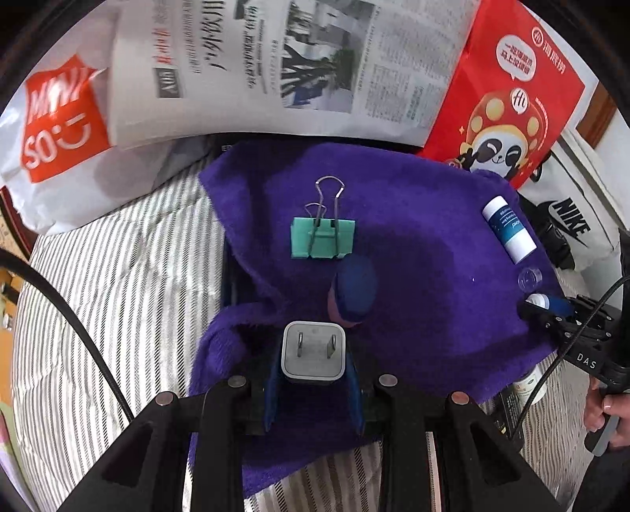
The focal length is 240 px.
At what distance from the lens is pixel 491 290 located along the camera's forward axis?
0.586 ft

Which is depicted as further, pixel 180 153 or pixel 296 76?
pixel 180 153

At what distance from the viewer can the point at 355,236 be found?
0.586 feet

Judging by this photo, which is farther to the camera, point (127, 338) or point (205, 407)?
point (127, 338)

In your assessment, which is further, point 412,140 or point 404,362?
point 412,140

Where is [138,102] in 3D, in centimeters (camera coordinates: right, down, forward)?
(-7.1, -7.1, 6.2)

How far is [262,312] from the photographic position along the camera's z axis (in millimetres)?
118

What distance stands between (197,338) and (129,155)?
0.139 m

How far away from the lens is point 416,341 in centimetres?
14.5

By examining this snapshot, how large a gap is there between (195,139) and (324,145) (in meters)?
0.118

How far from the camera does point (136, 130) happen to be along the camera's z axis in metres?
0.068

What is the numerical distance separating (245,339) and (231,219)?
6.8 centimetres

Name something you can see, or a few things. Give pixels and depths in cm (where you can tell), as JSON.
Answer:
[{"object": "white-and-blue bottle", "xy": [509, 228], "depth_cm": 19.6}, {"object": "green binder clip", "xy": [323, 236], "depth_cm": 15.6}, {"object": "striped bedding", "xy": [118, 314], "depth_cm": 12.6}, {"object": "purple towel", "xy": [413, 245], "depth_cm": 18.5}, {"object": "red panda bag", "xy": [503, 99]}, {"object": "white plug adapter", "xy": [315, 356], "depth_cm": 9.7}]

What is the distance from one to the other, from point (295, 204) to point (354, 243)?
5.4 centimetres

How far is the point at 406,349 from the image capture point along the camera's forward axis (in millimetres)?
142

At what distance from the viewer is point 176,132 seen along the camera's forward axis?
3.39 inches

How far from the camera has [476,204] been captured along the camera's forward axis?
23.1 cm

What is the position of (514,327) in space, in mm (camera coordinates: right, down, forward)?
(190, 51, 163)
